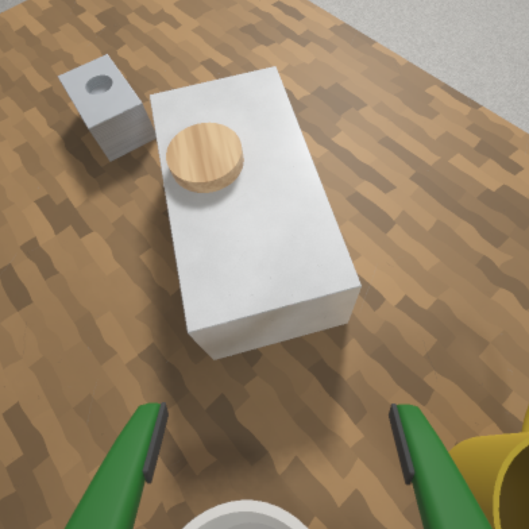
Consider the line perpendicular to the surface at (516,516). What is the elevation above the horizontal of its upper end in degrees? 90
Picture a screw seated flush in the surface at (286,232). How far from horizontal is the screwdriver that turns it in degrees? 90
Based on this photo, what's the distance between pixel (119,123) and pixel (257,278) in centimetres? 20.5
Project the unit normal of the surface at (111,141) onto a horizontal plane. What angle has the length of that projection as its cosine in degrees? 0
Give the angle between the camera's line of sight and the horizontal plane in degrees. 65
